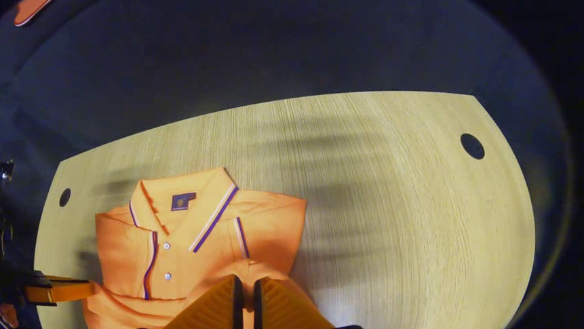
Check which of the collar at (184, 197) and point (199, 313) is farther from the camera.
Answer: The collar at (184, 197) lies farther out.
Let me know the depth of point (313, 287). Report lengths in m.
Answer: The camera is 0.202 m from point (313, 287).
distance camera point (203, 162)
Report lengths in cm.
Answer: I'd say 31.4 cm.
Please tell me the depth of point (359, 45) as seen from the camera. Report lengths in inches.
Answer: It's about 10.7 in away.
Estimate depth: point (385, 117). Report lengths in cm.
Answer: I'd say 34.4 cm.
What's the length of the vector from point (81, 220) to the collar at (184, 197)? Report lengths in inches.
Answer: Close to 10.2 in.
